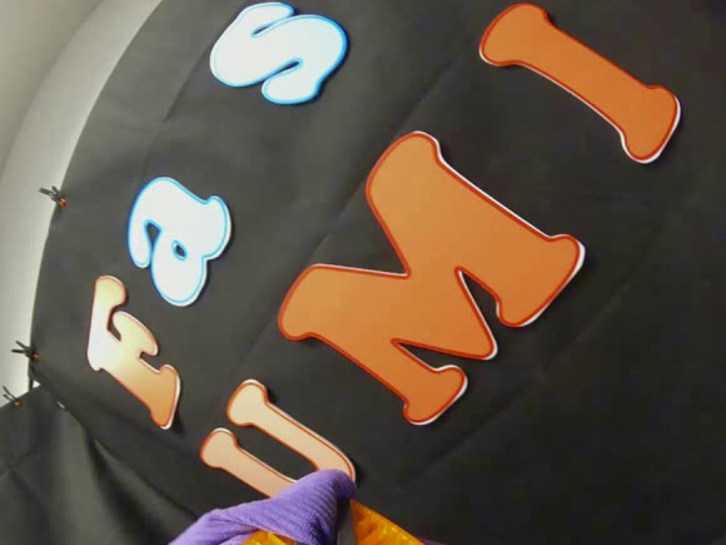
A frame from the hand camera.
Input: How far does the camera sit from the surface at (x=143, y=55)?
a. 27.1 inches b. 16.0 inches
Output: a. 27.1 inches
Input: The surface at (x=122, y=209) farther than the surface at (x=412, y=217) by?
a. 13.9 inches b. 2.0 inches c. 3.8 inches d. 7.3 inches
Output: d. 7.3 inches
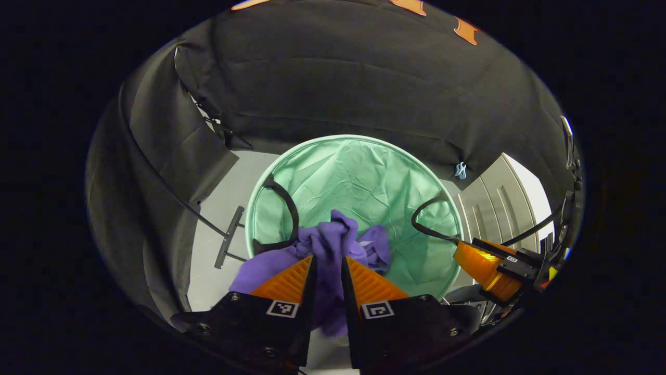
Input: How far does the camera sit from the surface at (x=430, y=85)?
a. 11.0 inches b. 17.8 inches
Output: b. 17.8 inches
